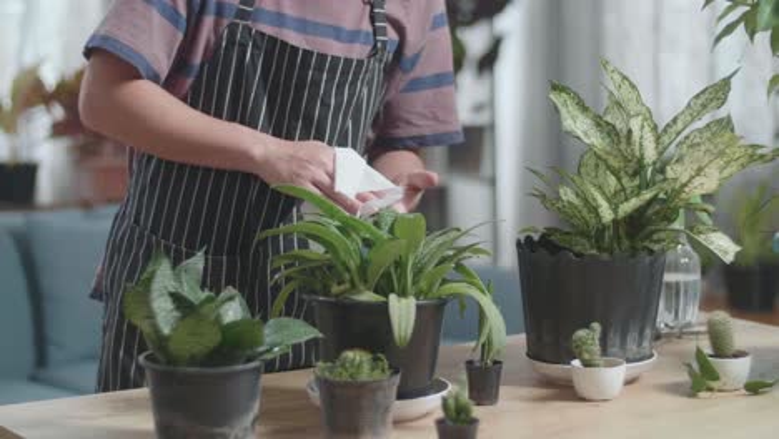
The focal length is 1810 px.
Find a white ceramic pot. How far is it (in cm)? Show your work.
Position in the image: (600, 379)
Endpoints: (573, 381), (623, 376)
Apparent size = √((623 − 573)² + (381 − 376)²) = 50 px
Physical size ≈ 7.0 cm
Depth = focal length × physical size ÷ apparent size = 1810 × 7.0 ÷ 50 = 253.4 cm
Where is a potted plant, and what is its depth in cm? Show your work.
Position in the image: (383, 285)
Endpoints: (263, 231), (501, 348)
Apparent size = √((501 − 263)² + (348 − 231)²) = 265 px
Physical size ≈ 34.9 cm
Depth = focal length × physical size ÷ apparent size = 1810 × 34.9 ÷ 265 = 238.4 cm
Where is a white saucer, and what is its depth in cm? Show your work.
Position in the image: (403, 404)
Endpoints: (308, 398), (440, 403)
Apparent size = √((440 − 308)² + (403 − 398)²) = 132 px
Physical size ≈ 17.3 cm
Depth = focal length × physical size ÷ apparent size = 1810 × 17.3 ÷ 132 = 237.2 cm
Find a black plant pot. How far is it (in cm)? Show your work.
Position in the image: (588, 300)
Endpoints: (521, 290), (656, 311)
Apparent size = √((656 − 521)² + (311 − 290)²) = 137 px
Physical size ≈ 19.7 cm
Depth = focal length × physical size ÷ apparent size = 1810 × 19.7 ÷ 137 = 260.3 cm
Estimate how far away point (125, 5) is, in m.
2.835
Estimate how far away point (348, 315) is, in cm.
235.2
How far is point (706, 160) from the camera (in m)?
2.609
